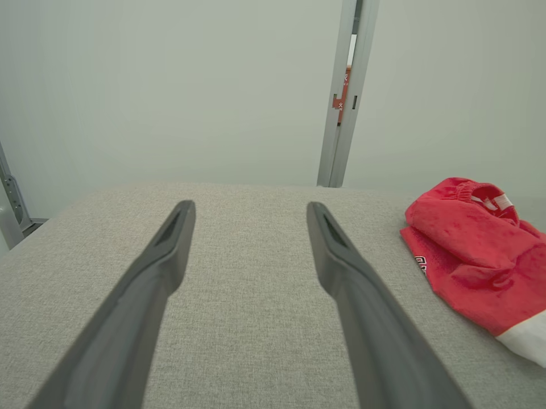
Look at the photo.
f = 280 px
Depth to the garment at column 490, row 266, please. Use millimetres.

268 millimeters

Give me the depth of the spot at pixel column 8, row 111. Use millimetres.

670 millimeters

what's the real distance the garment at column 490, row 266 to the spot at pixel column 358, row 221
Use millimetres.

162 millimeters

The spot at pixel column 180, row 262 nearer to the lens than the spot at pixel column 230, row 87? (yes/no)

yes

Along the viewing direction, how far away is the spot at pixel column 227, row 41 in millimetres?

644 millimeters

